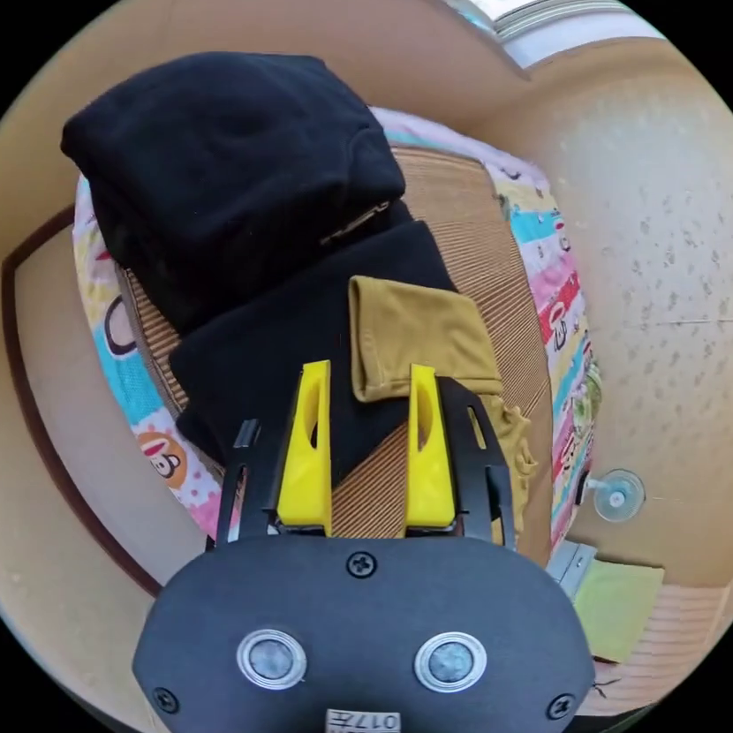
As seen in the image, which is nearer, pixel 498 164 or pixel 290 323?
pixel 290 323

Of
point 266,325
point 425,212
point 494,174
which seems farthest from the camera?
point 494,174

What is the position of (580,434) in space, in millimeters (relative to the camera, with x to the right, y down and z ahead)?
(1161, 366, 1014)

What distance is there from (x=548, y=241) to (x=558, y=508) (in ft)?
4.275

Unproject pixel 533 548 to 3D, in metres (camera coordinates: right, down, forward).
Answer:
(0.771, 0.844, 0.800)

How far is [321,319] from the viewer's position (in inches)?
8.94

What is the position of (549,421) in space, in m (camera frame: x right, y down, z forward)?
(0.675, 0.201, 0.755)

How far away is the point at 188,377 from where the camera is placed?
0.168 meters

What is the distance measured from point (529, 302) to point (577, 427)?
85.1 cm

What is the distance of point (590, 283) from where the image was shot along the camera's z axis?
3.385 feet

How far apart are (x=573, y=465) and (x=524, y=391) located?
920 mm

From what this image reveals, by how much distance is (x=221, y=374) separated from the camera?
181 mm

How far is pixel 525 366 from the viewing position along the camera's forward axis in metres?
0.619

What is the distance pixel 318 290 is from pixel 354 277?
40 millimetres

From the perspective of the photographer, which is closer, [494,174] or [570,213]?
[494,174]

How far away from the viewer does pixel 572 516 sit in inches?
43.90

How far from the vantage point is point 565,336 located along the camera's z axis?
849mm

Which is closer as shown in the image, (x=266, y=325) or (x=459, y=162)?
(x=266, y=325)

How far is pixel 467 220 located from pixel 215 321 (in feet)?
1.838

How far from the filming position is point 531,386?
645mm

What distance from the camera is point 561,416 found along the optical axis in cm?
84.7

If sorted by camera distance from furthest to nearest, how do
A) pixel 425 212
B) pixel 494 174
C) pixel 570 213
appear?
pixel 570 213 > pixel 494 174 > pixel 425 212

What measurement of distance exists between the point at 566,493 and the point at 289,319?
61.98 inches
